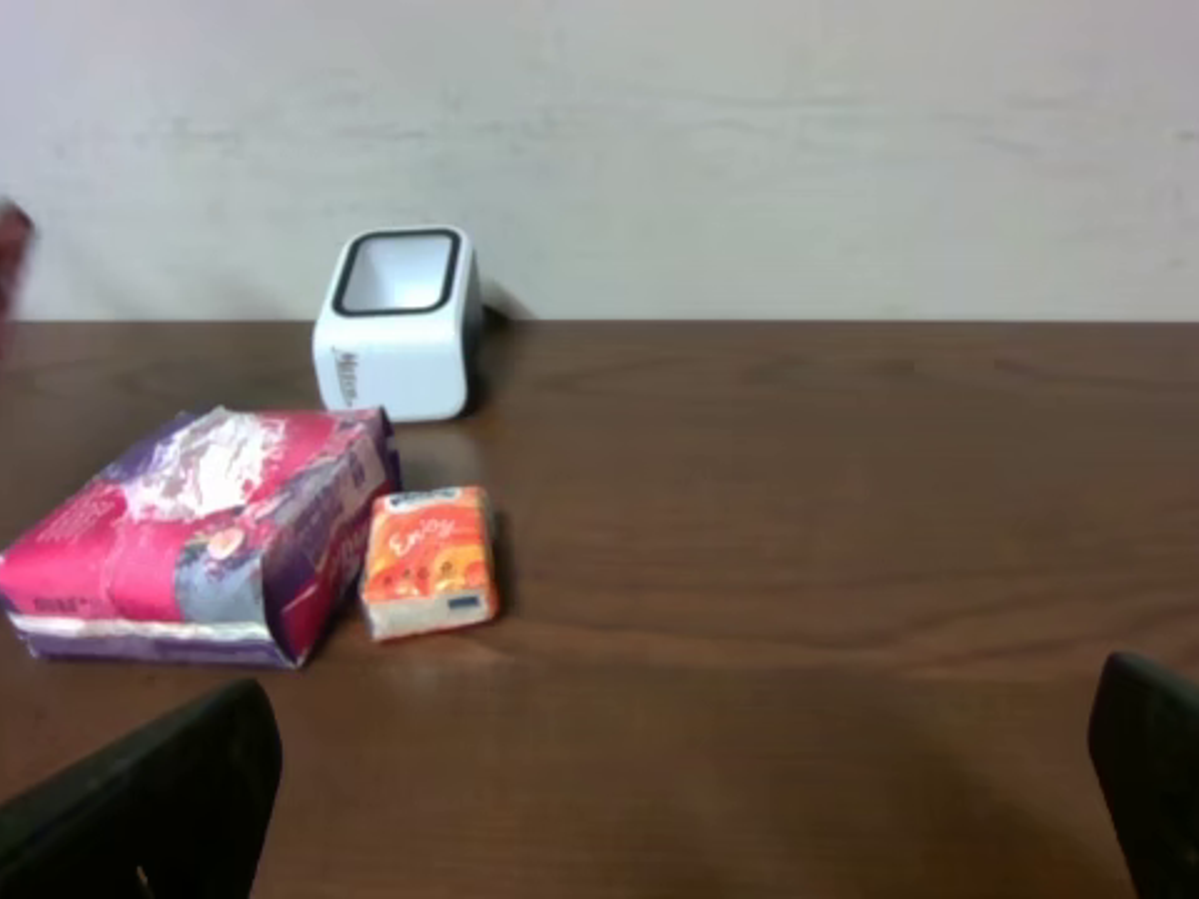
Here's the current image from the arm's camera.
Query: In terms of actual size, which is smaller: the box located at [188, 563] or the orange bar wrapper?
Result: The orange bar wrapper.
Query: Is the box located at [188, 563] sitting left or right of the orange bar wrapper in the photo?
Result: Left.
